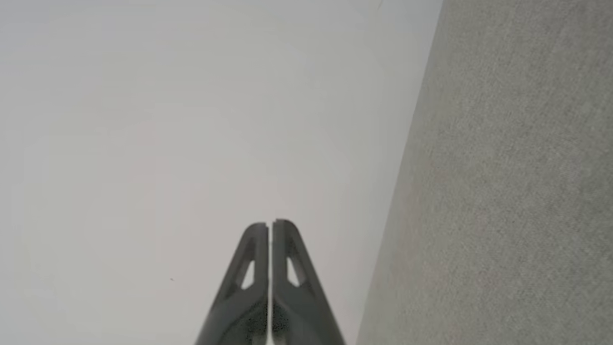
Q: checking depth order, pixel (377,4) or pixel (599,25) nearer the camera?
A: Looks like pixel (599,25).
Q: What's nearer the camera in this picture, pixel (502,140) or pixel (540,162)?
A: Going with pixel (540,162).
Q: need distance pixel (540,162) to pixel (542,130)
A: Just about 17 mm.
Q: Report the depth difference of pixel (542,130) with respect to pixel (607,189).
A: Depth difference is 39 mm.
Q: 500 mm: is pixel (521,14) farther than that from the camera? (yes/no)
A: No
